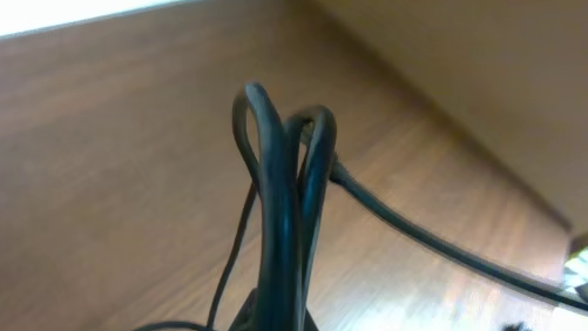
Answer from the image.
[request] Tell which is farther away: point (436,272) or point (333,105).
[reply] Point (333,105)
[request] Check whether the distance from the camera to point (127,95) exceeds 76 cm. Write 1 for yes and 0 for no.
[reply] 0
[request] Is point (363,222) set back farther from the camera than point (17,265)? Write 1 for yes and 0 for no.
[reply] 1
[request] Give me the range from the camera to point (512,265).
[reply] 62.4 cm
